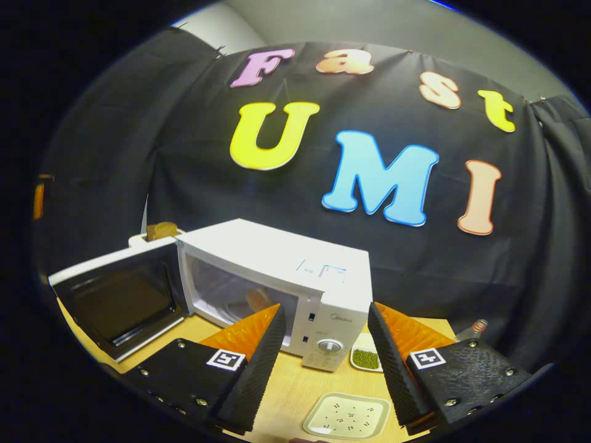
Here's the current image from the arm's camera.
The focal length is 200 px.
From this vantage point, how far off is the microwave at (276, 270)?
Around 31.9 centimeters.

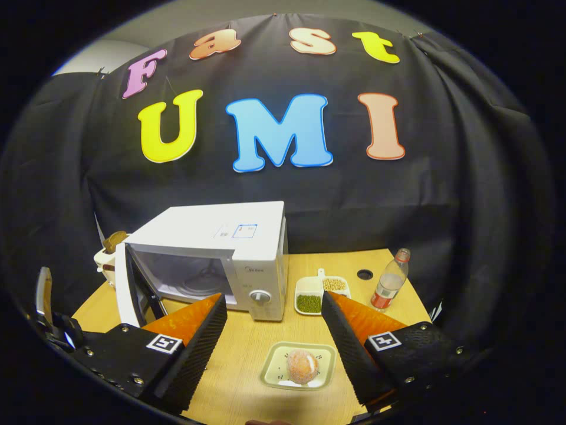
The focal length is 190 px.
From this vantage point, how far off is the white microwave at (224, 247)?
Around 32.6 centimeters.

